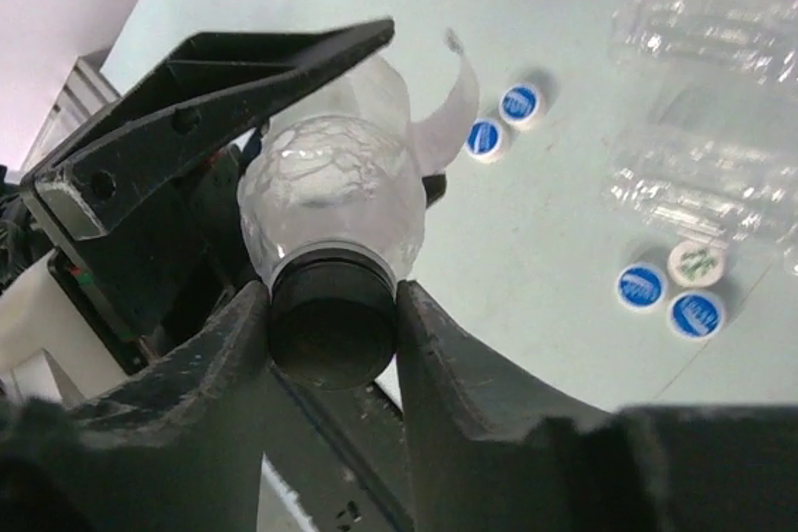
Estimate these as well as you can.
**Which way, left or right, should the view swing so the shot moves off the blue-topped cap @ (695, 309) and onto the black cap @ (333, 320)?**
left

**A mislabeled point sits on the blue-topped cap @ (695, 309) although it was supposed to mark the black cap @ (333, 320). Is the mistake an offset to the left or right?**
right

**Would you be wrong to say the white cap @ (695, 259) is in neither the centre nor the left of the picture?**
no

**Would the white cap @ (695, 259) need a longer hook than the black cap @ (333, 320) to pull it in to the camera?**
yes

